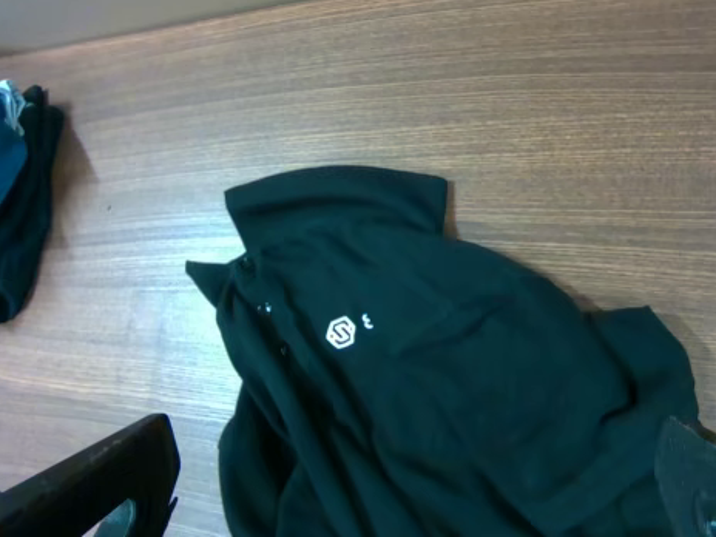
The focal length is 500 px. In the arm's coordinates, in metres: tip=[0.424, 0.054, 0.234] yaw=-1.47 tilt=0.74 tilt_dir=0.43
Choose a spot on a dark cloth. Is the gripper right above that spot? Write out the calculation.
Dark cloth: at (465, 422)
Where the gripper would land: (535, 407)
Offset right in the image ~ -0.045 m
Offset up in the image ~ -0.010 m
Image right, in the arm's axes = (cos(yaw), sin(yaw)) = (cos(-1.47), sin(-1.47)) = (0.101, -0.995)
Image up, in the arm's axes = (-sin(yaw), cos(yaw)) = (0.995, 0.101)
Move = offset right * image right + offset up * image up = -0.045 * (0.101, -0.995) + (-0.010) * (0.995, 0.101) = (-0.014, 0.044) m
New position = tip + move = (0.424, 0.054) + (-0.014, 0.044) = (0.410, 0.098) m
Length of the move = sqrt((-0.014)**2 + 0.044**2) = 0.046 m
Lined up (within 0.02 m)? 0.046 >= 0.02, so no
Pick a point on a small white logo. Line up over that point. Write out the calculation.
Small white logo: at (341, 330)
Where the gripper would land: (535, 407)
Offset right in the image ~ -0.139 m
Offset up in the image ~ 0.053 m
Image right, in the arm's axes = (cos(yaw), sin(yaw)) = (cos(-1.47), sin(-1.47)) = (0.101, -0.995)
Image up, in the arm's axes = (-sin(yaw), cos(yaw)) = (0.995, 0.101)
Move = offset right * image right + offset up * image up = -0.139 * (0.101, -0.995) + 0.053 * (0.995, 0.101) = (0.039, 0.144) m
New position = tip + move = (0.424, 0.054) + (0.039, 0.144) = (0.463, 0.198) m
Length of the move = sqrt(0.039**2 + 0.144**2) = 0.149 m
Lined up already (within 0.02 m)? 0.149 >= 0.02, so no
